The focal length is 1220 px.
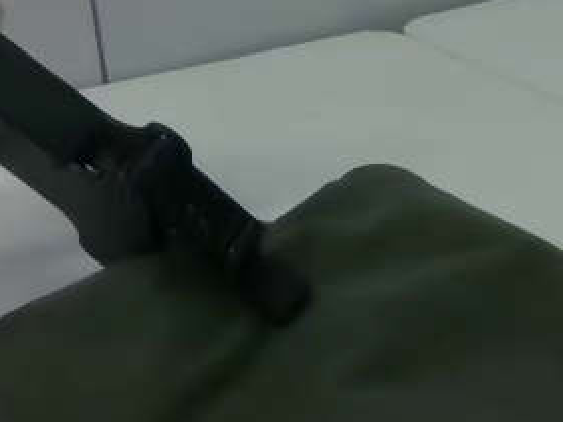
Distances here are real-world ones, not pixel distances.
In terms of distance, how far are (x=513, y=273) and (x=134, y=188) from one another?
156 millimetres

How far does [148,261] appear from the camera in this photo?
500mm

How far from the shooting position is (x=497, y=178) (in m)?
0.596

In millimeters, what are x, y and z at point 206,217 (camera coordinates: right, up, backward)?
(-29, -2, -476)

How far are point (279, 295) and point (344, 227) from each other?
0.075 m

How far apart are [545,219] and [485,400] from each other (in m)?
0.153

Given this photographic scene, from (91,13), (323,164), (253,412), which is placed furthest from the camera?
(91,13)

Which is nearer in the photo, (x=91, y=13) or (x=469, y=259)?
(x=469, y=259)

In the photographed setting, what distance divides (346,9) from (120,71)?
0.563 feet

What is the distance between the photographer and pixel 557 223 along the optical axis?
21.30 inches

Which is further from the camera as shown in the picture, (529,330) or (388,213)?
(388,213)

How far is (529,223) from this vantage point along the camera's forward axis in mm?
544

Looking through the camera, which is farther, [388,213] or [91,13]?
[91,13]

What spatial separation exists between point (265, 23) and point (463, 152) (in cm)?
26.3

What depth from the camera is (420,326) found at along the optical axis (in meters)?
0.462

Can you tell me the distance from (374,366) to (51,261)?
19.3 centimetres

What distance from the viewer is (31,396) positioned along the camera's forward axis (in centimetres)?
44.2

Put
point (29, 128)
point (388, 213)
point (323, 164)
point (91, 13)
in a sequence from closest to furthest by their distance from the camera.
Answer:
point (29, 128), point (388, 213), point (323, 164), point (91, 13)

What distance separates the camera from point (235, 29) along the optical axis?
0.842 m

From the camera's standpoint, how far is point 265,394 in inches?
16.61

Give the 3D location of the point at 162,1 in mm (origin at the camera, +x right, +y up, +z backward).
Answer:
(-80, 140, -814)

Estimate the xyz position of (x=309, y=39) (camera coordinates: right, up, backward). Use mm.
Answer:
(20, 122, -865)

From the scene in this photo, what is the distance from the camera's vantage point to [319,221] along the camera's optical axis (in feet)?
1.768
